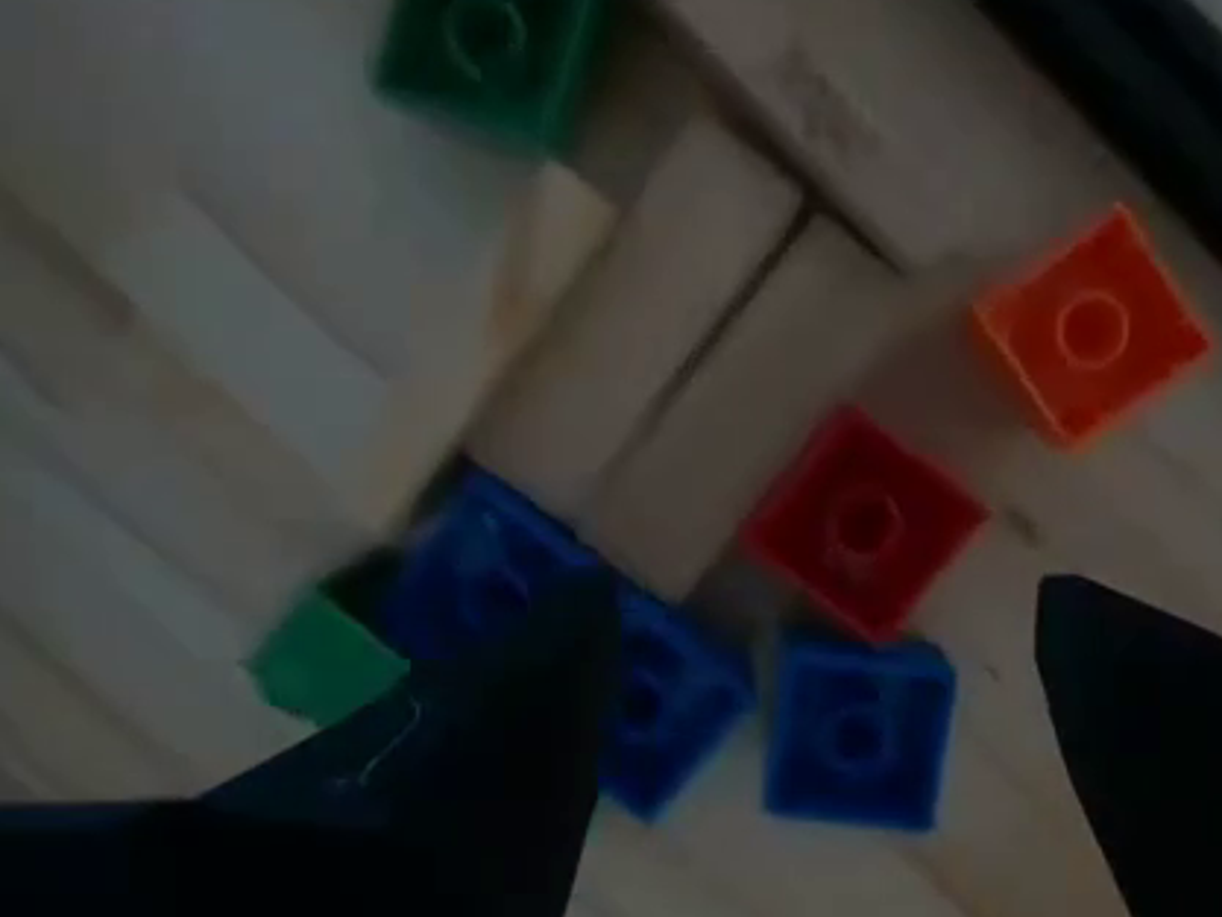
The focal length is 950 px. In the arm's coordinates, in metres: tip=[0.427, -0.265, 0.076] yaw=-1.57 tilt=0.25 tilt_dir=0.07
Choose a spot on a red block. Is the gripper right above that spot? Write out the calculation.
Red block: pixel (863, 520)
Spot straight below the gripper: (811, 505)
Error right in the picture ≈ 0.009 m
Error up in the picture ≈ -0.003 m
Picture right, in the arm's axes = (cos(yaw), sin(yaw)) = (cos(-1.57), sin(-1.57)) = (0.001, -1.000)
Picture up, in the arm's axes = (-sin(yaw), cos(yaw)) = (1.000, 0.001)
Move = error right · picture right + error up · picture up = 0.009 · (0.001, -1.000) + (-0.003) · (1.000, 0.001) = (-0.003, -0.009) m
Goal = tip + move = (0.427, -0.265) + (-0.003, -0.009) = (0.424, -0.274) m
Length of the move = √((-0.003)² + (-0.009)²) = 0.009 m
Lined up (within 0.02 m)? 0.009 < 0.02, so yes
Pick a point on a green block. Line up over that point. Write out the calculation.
Green block: pixel (499, 16)
Spot straight below the gripper: (811, 505)
Error right in the picture ≈ -0.054 m
Error up in the picture ≈ 0.084 m
Picture right, in the arm's axes = (cos(yaw), sin(yaw)) = (cos(-1.57), sin(-1.57)) = (0.001, -1.000)
Picture up, in the arm's axes = (-sin(yaw), cos(yaw)) = (1.000, 0.001)
Move = error right · picture right + error up · picture up = -0.054 · (0.001, -1.000) + 0.084 · (1.000, 0.001) = (0.084, 0.054) m
Goal = tip + move = (0.427, -0.265) + (0.084, 0.054) = (0.511, -0.211) m
Length of the move = √(0.084² + 0.054²) = 0.100 m
Lined up before the move (within 0.02 m)? 0.100 ≥ 0.02, so no
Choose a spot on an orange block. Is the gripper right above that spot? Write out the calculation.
Orange block: pixel (1082, 326)
Spot straight below the gripper: (811, 505)
Error right in the picture ≈ 0.048 m
Error up in the picture ≈ 0.032 m
Picture right, in the arm's axes = (cos(yaw), sin(yaw)) = (cos(-1.57), sin(-1.57)) = (0.001, -1.000)
Picture up, in the arm's axes = (-sin(yaw), cos(yaw)) = (1.000, 0.001)
Move = error right · picture right + error up · picture up = 0.048 · (0.001, -1.000) + 0.032 · (1.000, 0.001) = (0.032, -0.048) m
Goal = tip + move = (0.427, -0.265) + (0.032, -0.048) = (0.459, -0.313) m
Length of the move = √(0.032² + (-0.048)²) = 0.058 m
Lined up (within 0.02 m)? 0.058 ≥ 0.02, so no
